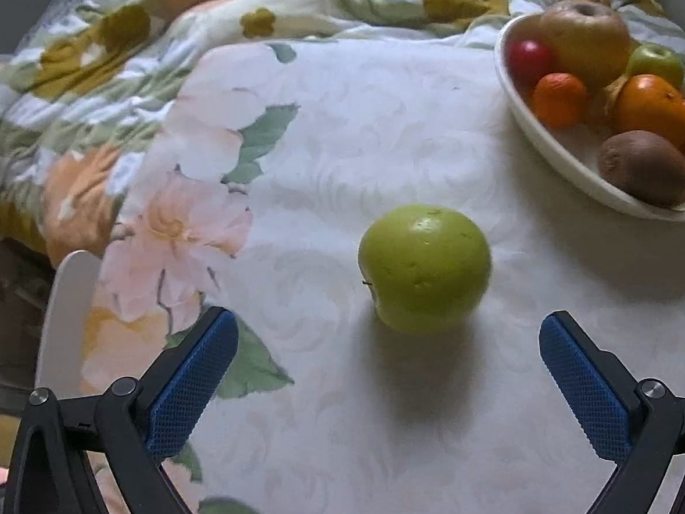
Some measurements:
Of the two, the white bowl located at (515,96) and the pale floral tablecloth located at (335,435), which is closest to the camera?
The pale floral tablecloth
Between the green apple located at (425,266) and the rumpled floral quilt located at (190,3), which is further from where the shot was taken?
The rumpled floral quilt
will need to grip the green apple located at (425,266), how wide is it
0.049 meters
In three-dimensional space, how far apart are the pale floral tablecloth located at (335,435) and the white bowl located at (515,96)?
0.195 meters
